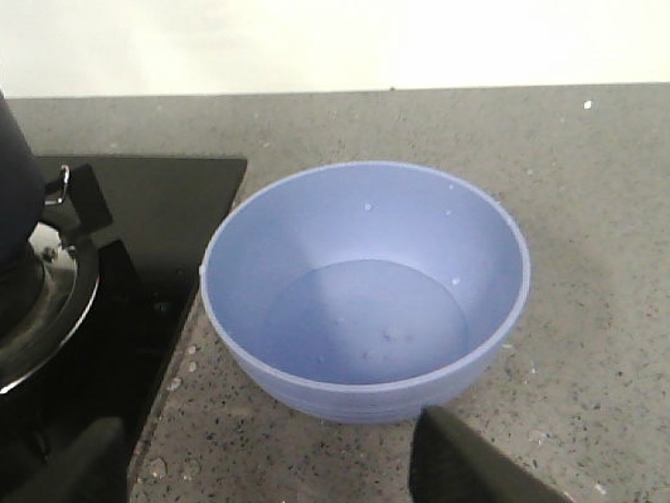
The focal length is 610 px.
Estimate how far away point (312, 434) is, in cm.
30.5
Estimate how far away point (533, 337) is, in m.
0.326
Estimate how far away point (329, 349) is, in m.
0.329
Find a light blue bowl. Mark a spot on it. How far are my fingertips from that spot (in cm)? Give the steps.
Where the fingertips would meet: pixel (275, 457), depth ≈ 11.7 cm
Light blue bowl: pixel (363, 286), depth ≈ 34.7 cm
Forward = object depth - fingertip depth = 34.7 - 11.7 = 23.0 cm
Right of the fingertips ≈ 5.1 cm
Down from the fingertips ≈ -3.3 cm
Distance = √(forward² + right² + down²) = √(23.0² + 5.1² + (-3.3)²) = 23.8 cm
